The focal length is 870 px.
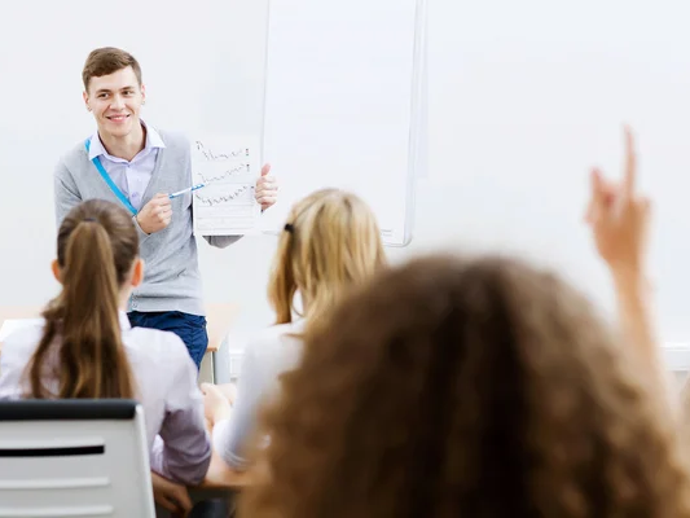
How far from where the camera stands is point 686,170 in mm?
4024

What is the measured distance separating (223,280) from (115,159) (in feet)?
3.72

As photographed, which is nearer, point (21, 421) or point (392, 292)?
point (392, 292)

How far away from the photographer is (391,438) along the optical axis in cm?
53

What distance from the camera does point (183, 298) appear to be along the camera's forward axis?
2.95m

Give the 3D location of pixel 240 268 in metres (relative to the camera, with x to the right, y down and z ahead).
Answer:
(-0.49, 0.04, 4.03)

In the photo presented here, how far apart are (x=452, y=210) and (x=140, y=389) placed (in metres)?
2.47

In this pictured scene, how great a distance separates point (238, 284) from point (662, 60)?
2.18 metres

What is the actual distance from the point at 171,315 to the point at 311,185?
36.7 inches

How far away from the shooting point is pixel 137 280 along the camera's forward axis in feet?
6.53

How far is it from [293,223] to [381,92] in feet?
6.14

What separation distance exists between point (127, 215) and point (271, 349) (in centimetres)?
48

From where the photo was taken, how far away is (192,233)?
9.87 ft

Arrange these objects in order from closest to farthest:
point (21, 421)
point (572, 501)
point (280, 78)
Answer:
point (572, 501)
point (21, 421)
point (280, 78)

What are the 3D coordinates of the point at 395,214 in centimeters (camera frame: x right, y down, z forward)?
(20, -18, 354)

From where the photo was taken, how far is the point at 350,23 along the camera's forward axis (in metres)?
3.57

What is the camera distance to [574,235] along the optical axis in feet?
13.4

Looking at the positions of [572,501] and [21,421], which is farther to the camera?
[21,421]

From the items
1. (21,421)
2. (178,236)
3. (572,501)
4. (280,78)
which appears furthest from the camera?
(280,78)

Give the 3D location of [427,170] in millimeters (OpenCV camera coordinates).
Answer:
(377, -403, 3972)

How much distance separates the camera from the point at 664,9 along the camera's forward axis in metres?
3.92

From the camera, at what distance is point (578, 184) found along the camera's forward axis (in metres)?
4.02

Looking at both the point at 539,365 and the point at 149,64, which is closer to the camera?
the point at 539,365
